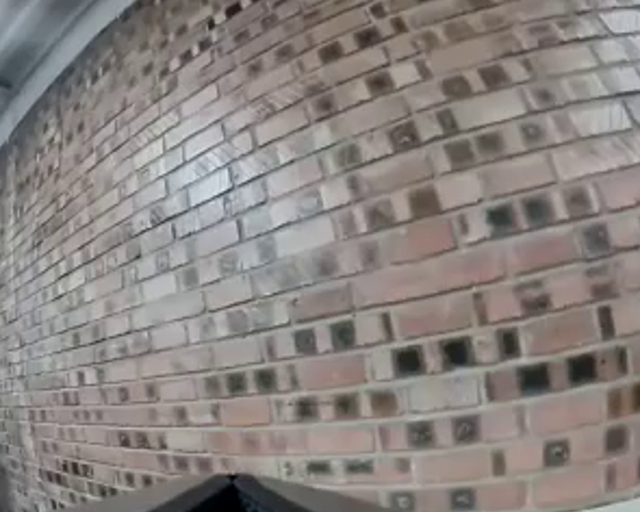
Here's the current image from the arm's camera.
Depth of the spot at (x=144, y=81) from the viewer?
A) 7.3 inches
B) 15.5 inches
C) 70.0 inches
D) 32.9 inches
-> D
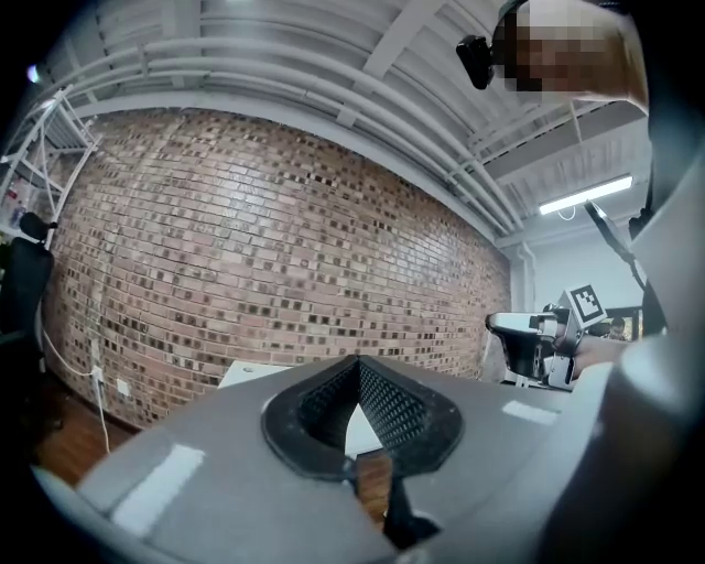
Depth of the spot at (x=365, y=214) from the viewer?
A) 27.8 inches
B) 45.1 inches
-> B
